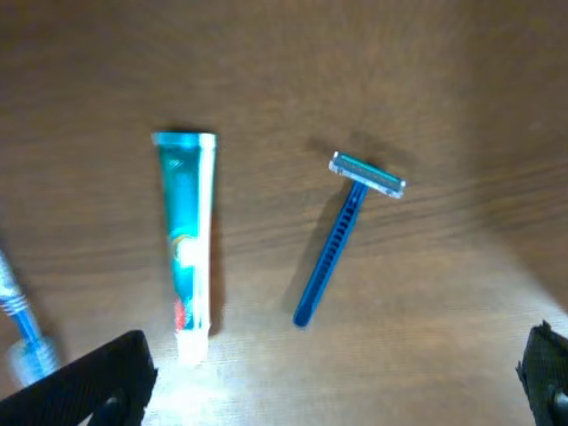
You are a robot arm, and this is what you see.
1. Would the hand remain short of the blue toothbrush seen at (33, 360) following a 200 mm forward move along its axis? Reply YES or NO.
NO.
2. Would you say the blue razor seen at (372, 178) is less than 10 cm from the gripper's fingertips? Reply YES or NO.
NO.
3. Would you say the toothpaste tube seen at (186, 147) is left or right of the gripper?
Left.
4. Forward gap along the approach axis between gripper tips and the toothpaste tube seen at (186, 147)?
154 mm.
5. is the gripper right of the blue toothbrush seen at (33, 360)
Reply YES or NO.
YES.
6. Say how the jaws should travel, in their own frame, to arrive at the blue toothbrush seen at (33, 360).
Left by 215 mm, down by 139 mm and forward by 124 mm.
